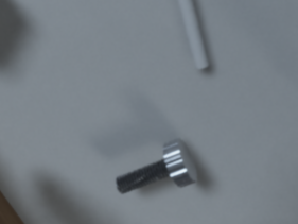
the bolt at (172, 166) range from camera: 13 centimeters
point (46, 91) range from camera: 14 centimeters
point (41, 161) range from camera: 15 centimeters
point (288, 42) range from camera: 12 centimeters
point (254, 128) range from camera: 14 centimeters
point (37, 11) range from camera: 12 centimeters
